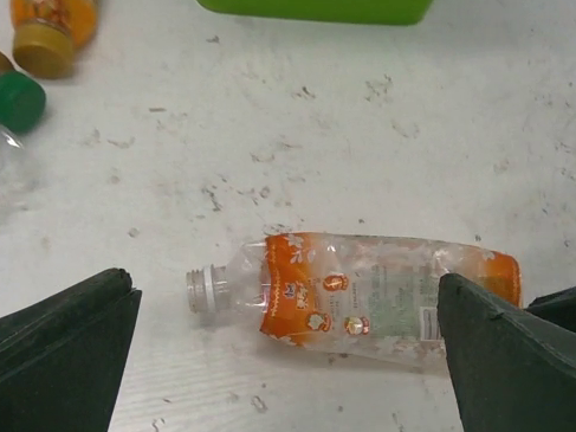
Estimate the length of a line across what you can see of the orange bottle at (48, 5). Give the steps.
True size ~ 6.3 cm
Edges: (11, 5), (96, 5)
Size in the image = 96 - 11 = 85 px
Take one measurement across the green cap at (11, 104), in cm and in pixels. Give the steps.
True size ~ 3.7 cm
Edges: (1, 123), (28, 77)
Size in the image = sqrt((28 - 1)**2 + (123 - 77)**2) = 53 px
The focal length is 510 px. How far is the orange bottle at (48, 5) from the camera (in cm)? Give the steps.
Distance from the camera = focal length * true size / size in the image = 510 * 6.3 / 85 = 37.8 cm
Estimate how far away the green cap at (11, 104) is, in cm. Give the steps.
Distance from the camera = focal length * true size / size in the image = 510 * 3.7 / 53 = 35.6 cm
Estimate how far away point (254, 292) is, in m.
0.32
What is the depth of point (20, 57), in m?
0.38
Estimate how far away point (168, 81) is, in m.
0.42
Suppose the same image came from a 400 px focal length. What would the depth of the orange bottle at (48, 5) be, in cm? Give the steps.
Distance from the camera = focal length * true size / size in the image = 400 * 6.3 / 85 = 29.6 cm
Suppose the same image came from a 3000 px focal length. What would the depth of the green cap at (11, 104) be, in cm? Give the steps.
Distance from the camera = focal length * true size / size in the image = 3000 * 3.7 / 53 = 209.4 cm
